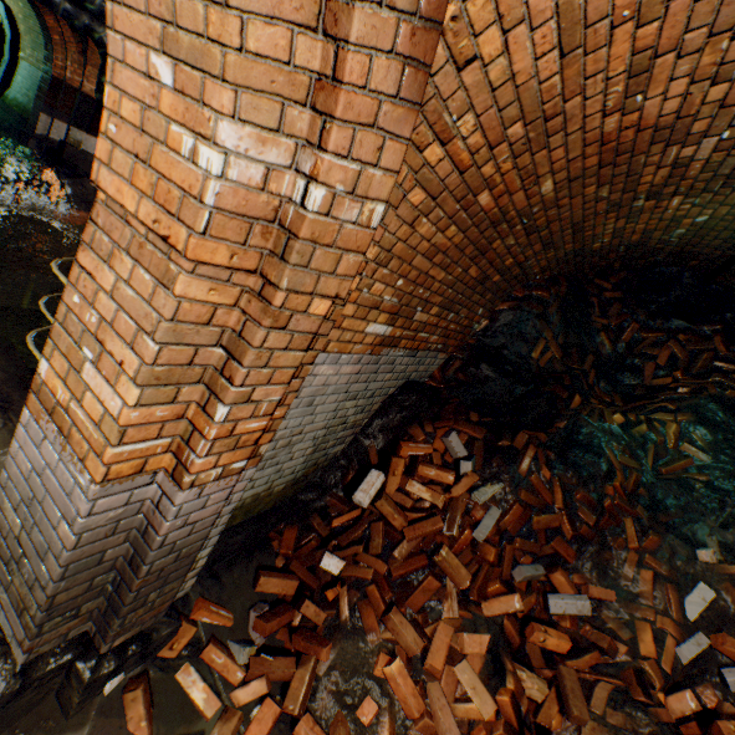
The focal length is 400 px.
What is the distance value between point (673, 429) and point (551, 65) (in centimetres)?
429

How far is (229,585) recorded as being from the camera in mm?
2932

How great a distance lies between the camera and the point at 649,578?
3.39 meters

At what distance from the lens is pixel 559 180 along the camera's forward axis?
2.63 meters

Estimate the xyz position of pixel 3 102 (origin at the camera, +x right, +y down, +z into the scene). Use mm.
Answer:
(-13347, -9721, 14538)

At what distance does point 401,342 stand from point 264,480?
1557 mm

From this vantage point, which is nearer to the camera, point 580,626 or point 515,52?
point 515,52

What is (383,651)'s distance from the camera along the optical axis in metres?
2.84

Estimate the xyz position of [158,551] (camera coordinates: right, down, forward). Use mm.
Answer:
(-993, 874, 1924)

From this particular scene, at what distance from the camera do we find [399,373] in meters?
3.89

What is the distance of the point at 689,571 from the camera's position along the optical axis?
340 cm

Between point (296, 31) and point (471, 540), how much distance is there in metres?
3.36

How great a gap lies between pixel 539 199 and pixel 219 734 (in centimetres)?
395

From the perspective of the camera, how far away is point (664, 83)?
6.15ft

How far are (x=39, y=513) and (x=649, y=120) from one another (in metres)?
3.65

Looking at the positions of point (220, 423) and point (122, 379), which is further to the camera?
point (220, 423)

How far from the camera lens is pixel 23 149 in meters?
12.1

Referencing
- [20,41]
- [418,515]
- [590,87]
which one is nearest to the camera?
[590,87]

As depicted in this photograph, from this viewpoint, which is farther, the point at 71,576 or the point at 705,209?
the point at 705,209

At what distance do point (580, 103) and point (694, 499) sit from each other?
3843 millimetres

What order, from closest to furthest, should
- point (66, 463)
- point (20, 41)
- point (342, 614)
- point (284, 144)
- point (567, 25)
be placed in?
1. point (284, 144)
2. point (567, 25)
3. point (66, 463)
4. point (342, 614)
5. point (20, 41)

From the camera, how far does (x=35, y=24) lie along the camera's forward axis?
13.1m

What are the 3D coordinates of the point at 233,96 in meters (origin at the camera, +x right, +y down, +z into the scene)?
(-0.38, -0.76, 1.10)
